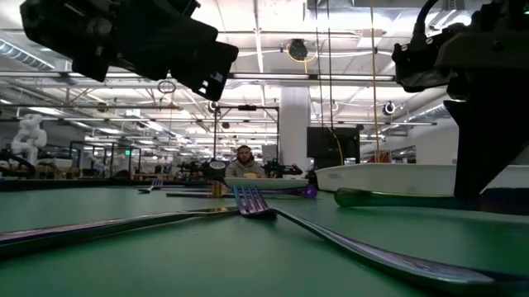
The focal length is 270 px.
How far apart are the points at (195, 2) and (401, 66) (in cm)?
22.1
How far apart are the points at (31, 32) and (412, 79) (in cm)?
40.9
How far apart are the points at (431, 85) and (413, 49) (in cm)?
6.0
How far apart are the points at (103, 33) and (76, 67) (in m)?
0.08
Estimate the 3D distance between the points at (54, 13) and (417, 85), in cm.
30.7
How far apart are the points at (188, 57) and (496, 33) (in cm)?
23.1
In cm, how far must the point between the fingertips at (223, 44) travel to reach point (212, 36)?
1.4
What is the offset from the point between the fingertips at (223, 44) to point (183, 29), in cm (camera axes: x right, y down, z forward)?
-3.0, -0.9, -0.6
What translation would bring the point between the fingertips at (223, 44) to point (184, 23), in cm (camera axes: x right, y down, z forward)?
-2.9, -1.3, -0.6
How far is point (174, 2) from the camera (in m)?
0.27
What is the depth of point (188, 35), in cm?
20.4
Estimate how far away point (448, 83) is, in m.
0.25
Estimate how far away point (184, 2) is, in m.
0.28
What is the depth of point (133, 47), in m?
0.22
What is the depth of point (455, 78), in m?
0.24
